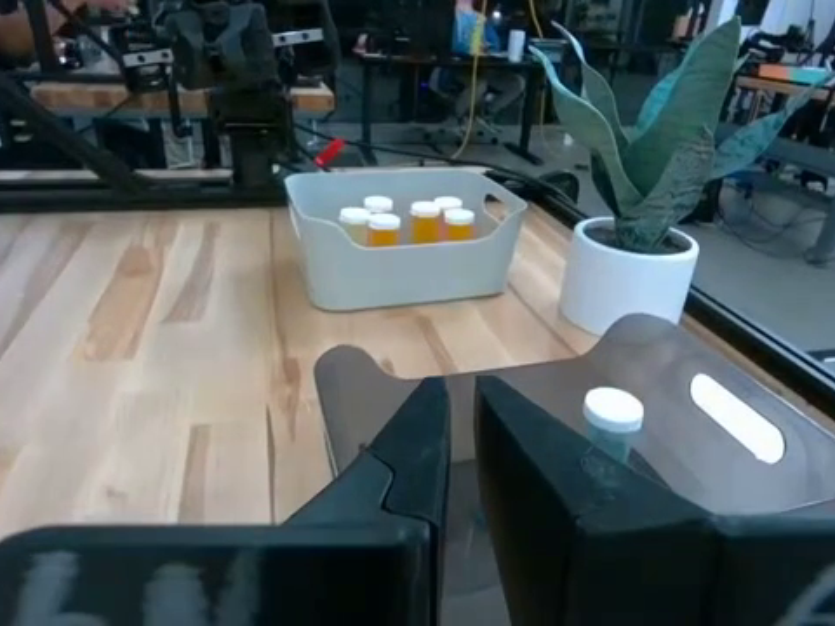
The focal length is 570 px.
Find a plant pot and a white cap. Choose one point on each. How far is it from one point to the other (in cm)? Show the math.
Plant pot: pixel (620, 284), depth ≈ 42.8 cm
White cap: pixel (613, 407), depth ≈ 25.8 cm
Gap across the image ≈ 9.1 cm
Depth gap = 42.8 - 25.8 = 17.0 cm
Total distance = sqrt(gap across the image^2 + depth gap^2) = sqrt(9.1^2 + 17.0^2) = 19.3 cm
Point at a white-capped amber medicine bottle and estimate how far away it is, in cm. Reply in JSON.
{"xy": [383, 225], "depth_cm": 47.9}
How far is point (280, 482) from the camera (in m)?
0.30
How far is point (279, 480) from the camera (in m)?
0.30
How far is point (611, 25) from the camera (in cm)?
461.5
